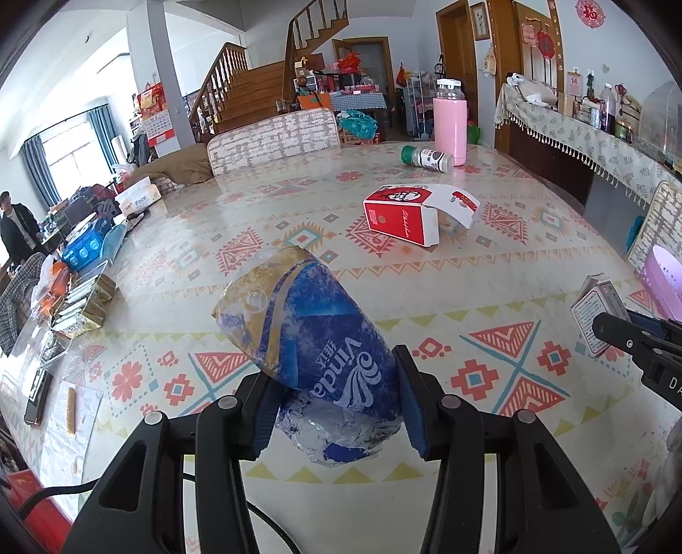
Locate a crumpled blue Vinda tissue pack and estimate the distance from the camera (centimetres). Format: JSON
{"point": [316, 337], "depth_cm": 8.9}

